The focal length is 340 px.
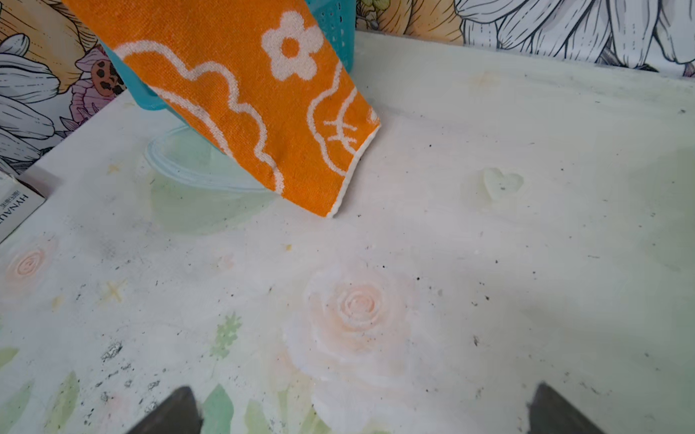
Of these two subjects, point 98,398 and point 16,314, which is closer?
point 98,398

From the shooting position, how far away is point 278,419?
0.770 feet

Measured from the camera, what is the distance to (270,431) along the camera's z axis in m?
0.23

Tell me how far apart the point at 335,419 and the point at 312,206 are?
0.16m

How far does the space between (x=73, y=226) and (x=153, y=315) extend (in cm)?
18.8

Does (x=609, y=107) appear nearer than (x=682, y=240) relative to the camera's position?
No

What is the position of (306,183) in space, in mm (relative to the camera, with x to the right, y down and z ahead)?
(-36, -27, 299)

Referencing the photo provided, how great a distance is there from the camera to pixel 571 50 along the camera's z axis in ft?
1.20

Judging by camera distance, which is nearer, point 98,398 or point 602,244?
point 602,244

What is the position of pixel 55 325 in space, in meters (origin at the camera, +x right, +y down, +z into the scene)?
(-0.274, 0.096, 0.331)

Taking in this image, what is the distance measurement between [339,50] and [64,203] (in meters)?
0.38

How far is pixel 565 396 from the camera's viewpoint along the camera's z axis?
19.7cm

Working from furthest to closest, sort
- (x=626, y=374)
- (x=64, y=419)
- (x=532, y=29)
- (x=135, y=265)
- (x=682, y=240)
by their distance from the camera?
(x=532, y=29) → (x=135, y=265) → (x=64, y=419) → (x=682, y=240) → (x=626, y=374)

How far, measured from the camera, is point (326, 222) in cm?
31.3

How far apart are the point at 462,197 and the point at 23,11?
631 millimetres

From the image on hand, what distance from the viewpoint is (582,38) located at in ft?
1.15

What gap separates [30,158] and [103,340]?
404 millimetres

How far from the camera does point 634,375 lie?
0.636ft

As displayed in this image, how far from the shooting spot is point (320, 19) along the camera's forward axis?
1.109ft

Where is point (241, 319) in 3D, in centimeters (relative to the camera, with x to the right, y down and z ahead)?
(-8.7, 7.9, 28.3)

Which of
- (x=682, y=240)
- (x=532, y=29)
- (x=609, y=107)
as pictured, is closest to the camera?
(x=682, y=240)

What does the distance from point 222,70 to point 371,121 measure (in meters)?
0.15

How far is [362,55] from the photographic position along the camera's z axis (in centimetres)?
44.5
